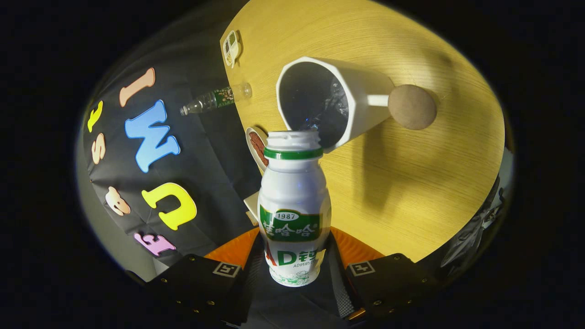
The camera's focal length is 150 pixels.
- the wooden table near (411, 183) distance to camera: 6in.
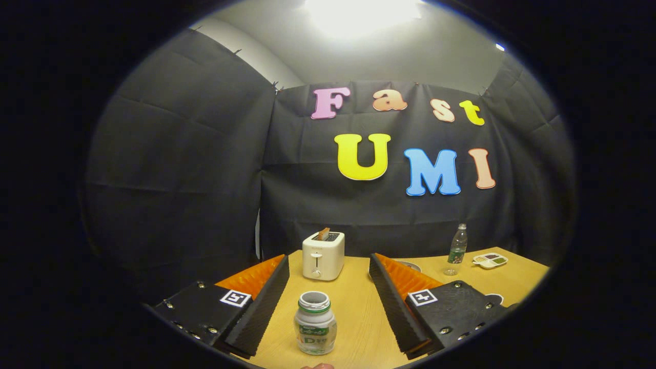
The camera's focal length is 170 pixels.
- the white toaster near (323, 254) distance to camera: 19in.
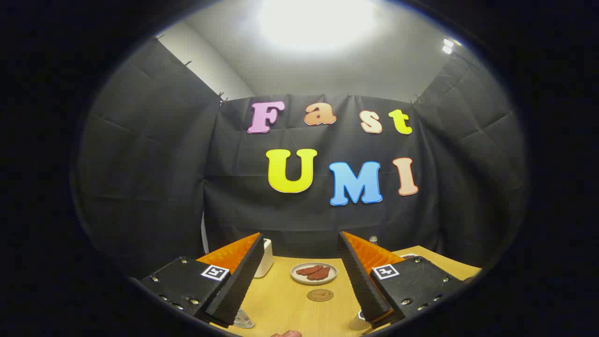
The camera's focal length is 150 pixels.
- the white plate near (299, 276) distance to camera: 19in.
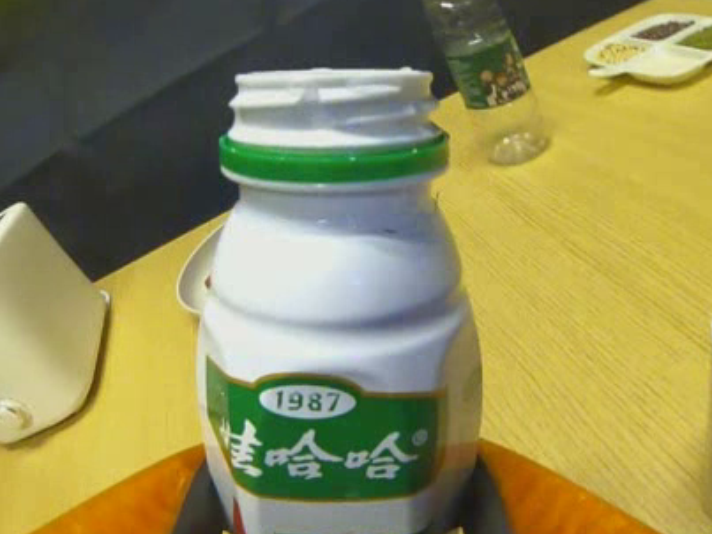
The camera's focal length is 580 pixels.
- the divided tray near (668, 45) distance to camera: 19in.
